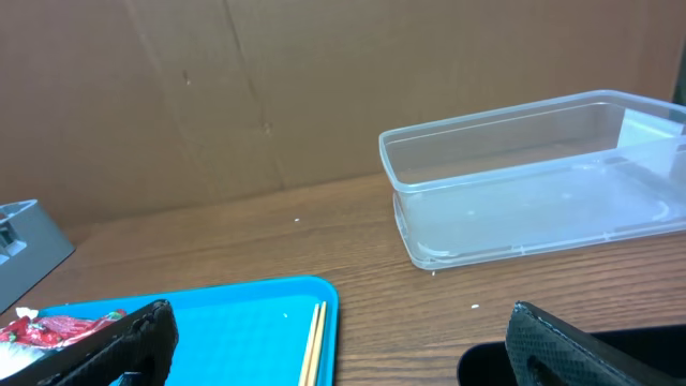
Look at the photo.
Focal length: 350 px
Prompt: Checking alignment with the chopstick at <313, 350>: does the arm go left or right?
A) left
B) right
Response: A

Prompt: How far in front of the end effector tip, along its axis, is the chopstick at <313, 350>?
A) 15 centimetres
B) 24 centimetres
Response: A

